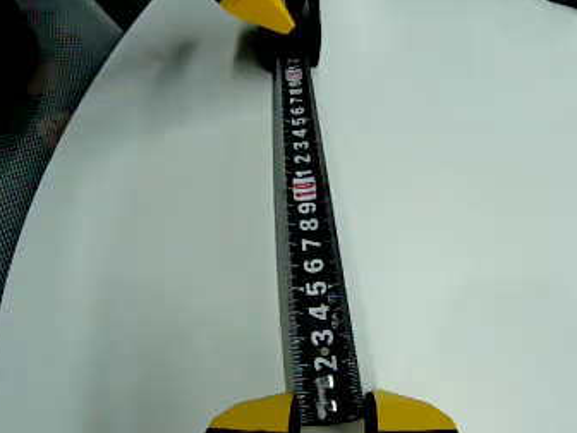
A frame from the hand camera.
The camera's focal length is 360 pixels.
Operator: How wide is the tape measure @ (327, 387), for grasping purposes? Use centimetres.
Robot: 2.4 centimetres
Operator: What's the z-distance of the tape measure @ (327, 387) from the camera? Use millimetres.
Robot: 112 millimetres
